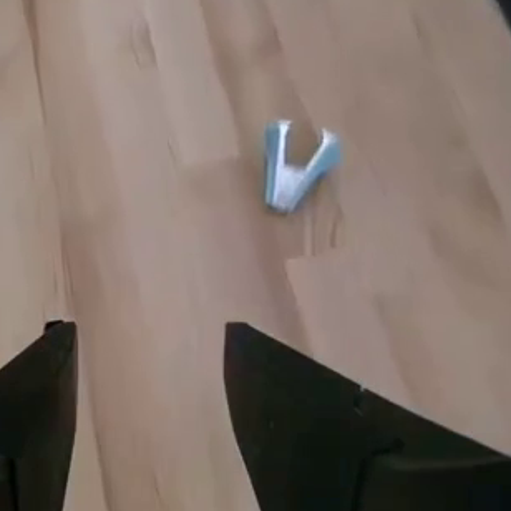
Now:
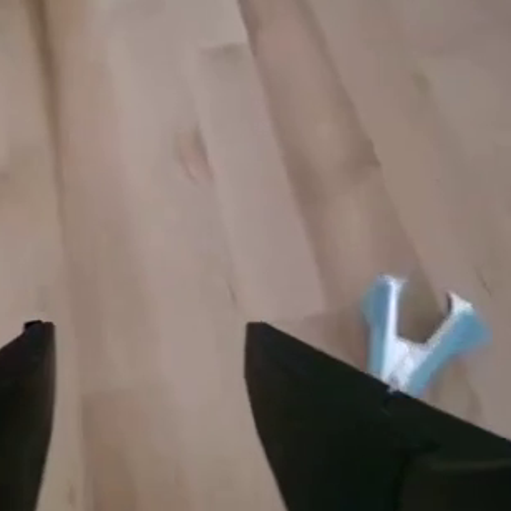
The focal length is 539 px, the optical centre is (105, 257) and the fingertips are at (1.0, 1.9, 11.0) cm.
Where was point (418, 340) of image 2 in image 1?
[299, 165]
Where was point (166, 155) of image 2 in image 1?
[121, 47]
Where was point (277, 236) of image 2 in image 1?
[205, 103]
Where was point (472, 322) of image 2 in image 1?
[336, 148]
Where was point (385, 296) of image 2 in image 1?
[278, 135]
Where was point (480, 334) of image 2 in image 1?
[341, 156]
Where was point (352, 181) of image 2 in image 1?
[261, 56]
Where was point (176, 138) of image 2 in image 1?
[128, 34]
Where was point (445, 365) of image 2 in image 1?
[317, 181]
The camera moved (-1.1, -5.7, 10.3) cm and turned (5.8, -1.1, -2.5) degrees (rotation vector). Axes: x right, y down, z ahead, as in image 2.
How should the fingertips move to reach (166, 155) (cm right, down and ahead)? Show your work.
Match in image 1: (121, 47)
Lens distortion: small
Corrected for the turn = (121, 47) rotated by (-5.8, 1.1, 2.5) degrees = (138, 109)
Disparity in y = 109 - 155 = -46 px
Pixels from centre = 109 - 257 = -148 px
Depth = (focal length * move down - pixels from centre * move ahead) / disparity = (539 * (-5.7) - (-148) * 10.3) / (-46) = (-3072.3 - (-1524.4)) / (-46) = -1547.9 / (-46) = 33.6 cm
Right of the camera = (x - centre x) * depth / focal length = (166 - 105) * 33.6 / 539 = 3.8 cm
Down from the camera = (y - centre y) * depth / focal length = (155 - 257) * 33.6 / 539 = -6.4 cm
Offset = (right, down, depth) - fingertips = (3.8, -6.4, 33.6) - (1.0, 1.9, 11.0) = (2.8, -8.3, 22.6) cm
Between the fingers? no
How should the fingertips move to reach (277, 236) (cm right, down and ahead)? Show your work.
Match in image 1: (205, 103)
Lens distortion: small
Corrected for the turn = (205, 103) rotated by (-5.8, 1.1, 2.5) degrees = (219, 165)
Disparity in y = 165 - 236 = -71 px
Pixels from centre = 165 - 257 = -92 px
Depth = (focal length * move down - pixels from centre * move ahead) / disparity = (539 * (-5.7) - (-92) * 10.3) / (-71) = (-3072.3 - (-947.6)) / (-71) = -2124.7 / (-71) = 29.9 cm
Right of the camera = (x - centre x) * depth / focal length = (277 - 105) * 29.9 / 539 = 9.5 cm
Down from the camera = (y - centre y) * depth / focal length = (236 - 257) * 29.9 / 539 = -1.2 cm
Offset = (right, down, depth) - fingertips = (9.5, -1.2, 29.9) - (1.0, 1.9, 11.0) = (8.5, -3.1, 18.9) cm
Between the fingers? no
